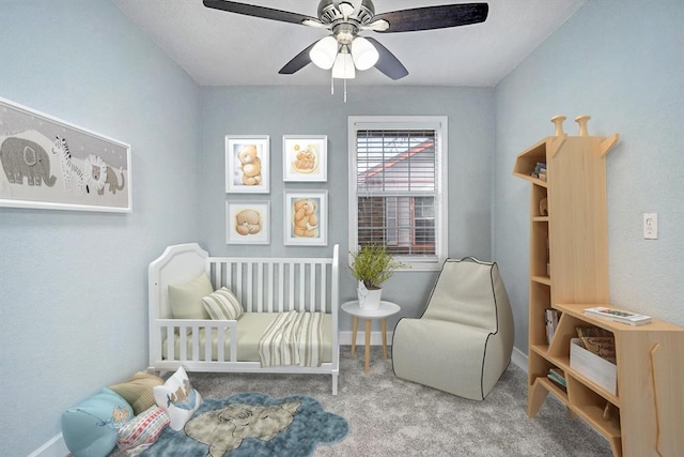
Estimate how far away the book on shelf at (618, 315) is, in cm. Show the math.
Edge pixels: (585, 308), (650, 322)
Actual span ~ 30.3 cm
Apparent span = sqrt((650 - 585)**2 + (322 - 308)**2) = 66 px
Focal length ~ 300 px
Depth = focal length * actual span / apparent span = 300 * 30.3 / 66 = 137.7 cm
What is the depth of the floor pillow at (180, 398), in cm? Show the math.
Edge pixels: (155, 386), (182, 430)
Actual span ~ 29.9 cm
Apparent span = sqrt((182 - 155)**2 + (430 - 386)**2) = 52 px
Depth = focal length * actual span / apparent span = 300 * 29.9 / 52 = 172.5 cm
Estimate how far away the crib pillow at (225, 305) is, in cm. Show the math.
Edge pixels: (220, 288), (236, 320)
Actual span ~ 28.0 cm
Apparent span = sqrt((236 - 220)**2 + (320 - 288)**2) = 36 px
Depth = focal length * actual span / apparent span = 300 * 28.0 / 36 = 233.3 cm
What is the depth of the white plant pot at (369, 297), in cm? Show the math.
Edge pixels: (362, 281), (362, 309)
Actual span ~ 23.7 cm
Apparent span = 309 - 281 = 28 px
Depth = focal length * actual span / apparent span = 300 * 23.7 / 28 = 253.9 cm
